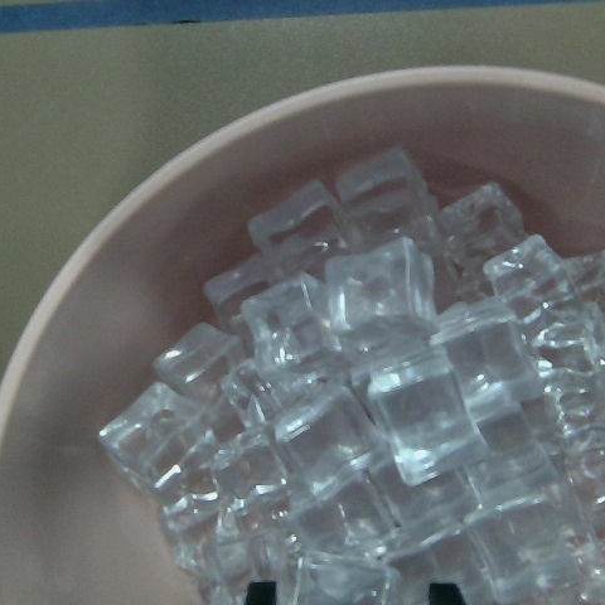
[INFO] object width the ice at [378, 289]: 3 centimetres
